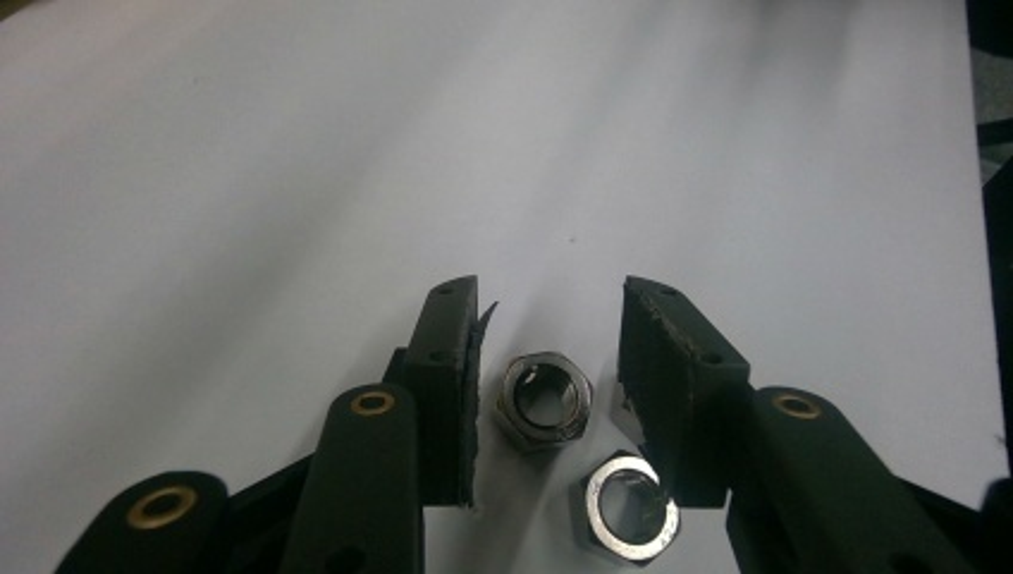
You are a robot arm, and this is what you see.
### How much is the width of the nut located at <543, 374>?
2 cm.

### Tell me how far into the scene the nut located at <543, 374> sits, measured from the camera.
12 cm.

